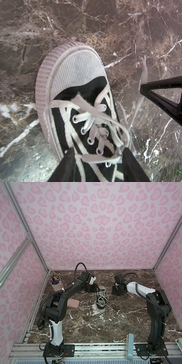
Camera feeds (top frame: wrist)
> The eyelets at (90, 140) — depth, in inches? Digits only.
5.5
> lateral offset of the eyelets at (90, 140) from the gripper fingers, in inches?
left by 0.3
